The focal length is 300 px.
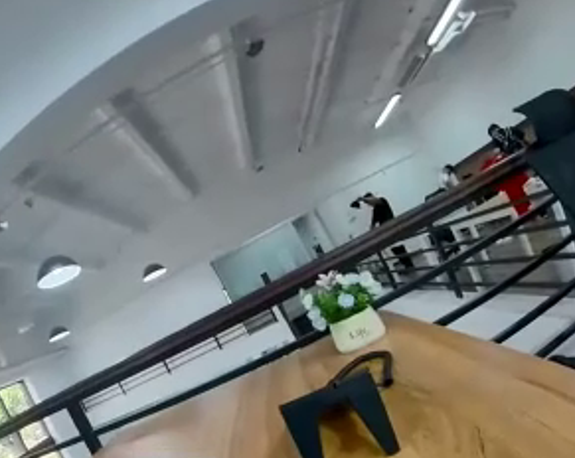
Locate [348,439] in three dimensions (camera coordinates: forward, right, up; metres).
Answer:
(0.362, 0.104, -0.281)

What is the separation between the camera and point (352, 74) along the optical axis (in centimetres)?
461.0

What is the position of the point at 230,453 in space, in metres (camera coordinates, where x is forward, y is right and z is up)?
(0.427, -0.081, -0.393)

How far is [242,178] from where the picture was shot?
18.949 feet

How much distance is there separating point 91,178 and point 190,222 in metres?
2.40

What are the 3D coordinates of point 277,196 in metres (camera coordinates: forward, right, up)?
(5.865, -0.175, 0.612)

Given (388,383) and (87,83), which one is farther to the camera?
(87,83)

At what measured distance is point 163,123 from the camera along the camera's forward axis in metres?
3.53

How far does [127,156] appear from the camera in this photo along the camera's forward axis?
3562mm

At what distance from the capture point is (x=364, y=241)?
1043 millimetres

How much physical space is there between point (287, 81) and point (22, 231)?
4.14 m

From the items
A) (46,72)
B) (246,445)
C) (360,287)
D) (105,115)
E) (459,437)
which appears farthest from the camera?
(105,115)

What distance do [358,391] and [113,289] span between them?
627.1 cm

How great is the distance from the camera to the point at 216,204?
573.2 cm

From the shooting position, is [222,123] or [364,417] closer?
[364,417]

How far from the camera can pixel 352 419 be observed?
40.8cm

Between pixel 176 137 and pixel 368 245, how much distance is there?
359.4cm

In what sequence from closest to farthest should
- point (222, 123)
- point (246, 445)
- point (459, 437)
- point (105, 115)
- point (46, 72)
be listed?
point (459, 437), point (246, 445), point (46, 72), point (105, 115), point (222, 123)

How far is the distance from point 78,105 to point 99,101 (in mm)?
109

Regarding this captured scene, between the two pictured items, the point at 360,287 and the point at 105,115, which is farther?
the point at 105,115

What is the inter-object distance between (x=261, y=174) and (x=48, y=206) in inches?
147.42

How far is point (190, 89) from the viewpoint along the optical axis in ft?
11.01

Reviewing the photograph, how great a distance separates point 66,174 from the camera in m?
3.02
